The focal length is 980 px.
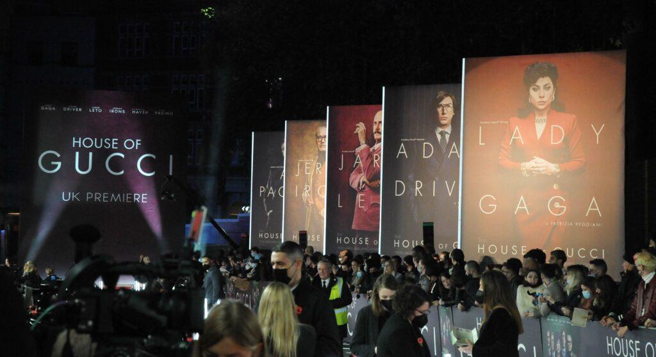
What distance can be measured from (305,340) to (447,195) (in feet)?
52.5

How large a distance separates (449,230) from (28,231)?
11.4m

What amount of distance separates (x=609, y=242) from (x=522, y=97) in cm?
326

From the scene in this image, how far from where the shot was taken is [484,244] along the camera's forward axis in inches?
760

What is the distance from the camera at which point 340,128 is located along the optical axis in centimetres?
2612

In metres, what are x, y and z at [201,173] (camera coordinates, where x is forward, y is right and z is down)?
(75.50, -9.71, -0.42)

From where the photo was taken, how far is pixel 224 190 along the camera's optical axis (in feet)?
249

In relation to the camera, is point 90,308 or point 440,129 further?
point 440,129

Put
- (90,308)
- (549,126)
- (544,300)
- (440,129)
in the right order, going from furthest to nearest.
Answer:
(440,129) > (549,126) > (544,300) > (90,308)

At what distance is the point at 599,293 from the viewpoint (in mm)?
11742

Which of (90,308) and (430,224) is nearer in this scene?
(90,308)

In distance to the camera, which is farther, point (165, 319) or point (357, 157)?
point (357, 157)

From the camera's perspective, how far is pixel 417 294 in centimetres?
753

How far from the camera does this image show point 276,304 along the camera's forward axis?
248 inches

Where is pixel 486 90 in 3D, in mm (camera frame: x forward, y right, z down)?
(19469, 3136, -1742)

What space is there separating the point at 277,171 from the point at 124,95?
6567 millimetres

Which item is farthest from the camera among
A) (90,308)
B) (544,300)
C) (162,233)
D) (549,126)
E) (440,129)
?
(162,233)

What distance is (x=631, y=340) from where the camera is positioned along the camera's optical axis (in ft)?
35.4

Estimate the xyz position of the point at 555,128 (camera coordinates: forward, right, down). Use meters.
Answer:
(18.56, 4.30, -0.94)

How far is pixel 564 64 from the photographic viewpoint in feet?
60.7

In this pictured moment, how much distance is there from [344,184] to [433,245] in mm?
7139

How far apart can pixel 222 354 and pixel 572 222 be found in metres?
15.5

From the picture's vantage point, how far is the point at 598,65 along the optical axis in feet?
59.8
